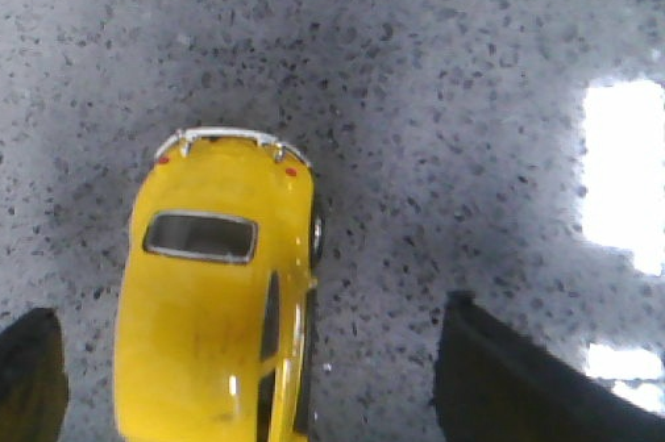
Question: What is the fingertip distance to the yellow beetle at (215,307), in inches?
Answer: Around 0.7 inches to the yellow beetle at (215,307).

